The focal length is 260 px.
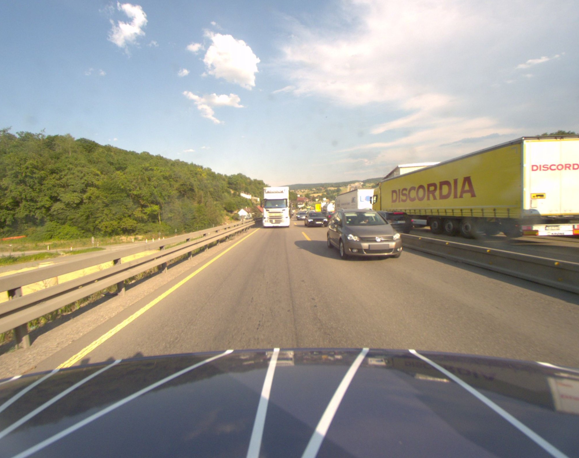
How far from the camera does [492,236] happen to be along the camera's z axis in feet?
46.5

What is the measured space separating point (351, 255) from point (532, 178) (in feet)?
24.3

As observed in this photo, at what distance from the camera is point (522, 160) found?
9.58 m

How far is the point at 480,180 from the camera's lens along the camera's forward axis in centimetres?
1180

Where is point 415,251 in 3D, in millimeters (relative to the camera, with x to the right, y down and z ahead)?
(4515, 783, 9784)

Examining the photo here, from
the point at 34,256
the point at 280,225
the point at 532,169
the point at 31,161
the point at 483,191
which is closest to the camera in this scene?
the point at 532,169

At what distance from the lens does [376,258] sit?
903 centimetres

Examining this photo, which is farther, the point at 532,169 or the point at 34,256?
the point at 34,256

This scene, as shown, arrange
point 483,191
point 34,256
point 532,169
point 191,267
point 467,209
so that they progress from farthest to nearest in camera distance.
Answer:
point 34,256 → point 467,209 → point 483,191 → point 532,169 → point 191,267

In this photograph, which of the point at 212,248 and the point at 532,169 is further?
the point at 212,248

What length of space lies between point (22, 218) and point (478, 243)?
4142 inches

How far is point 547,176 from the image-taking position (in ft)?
32.2

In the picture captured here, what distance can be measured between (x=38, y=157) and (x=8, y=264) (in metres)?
40.1

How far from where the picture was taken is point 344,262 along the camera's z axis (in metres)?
8.56

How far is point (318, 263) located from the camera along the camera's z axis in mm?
8508

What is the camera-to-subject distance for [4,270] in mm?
41423

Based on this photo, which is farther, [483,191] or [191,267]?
[483,191]

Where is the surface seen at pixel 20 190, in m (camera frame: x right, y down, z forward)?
(-72.74, -10.25, 67.33)

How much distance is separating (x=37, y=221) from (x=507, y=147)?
10723cm

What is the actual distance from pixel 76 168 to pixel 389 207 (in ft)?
300

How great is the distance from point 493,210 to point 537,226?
1.62 meters

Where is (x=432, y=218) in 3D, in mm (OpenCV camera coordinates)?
(8163, -636, 15522)

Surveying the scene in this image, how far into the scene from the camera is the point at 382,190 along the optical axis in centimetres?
2301
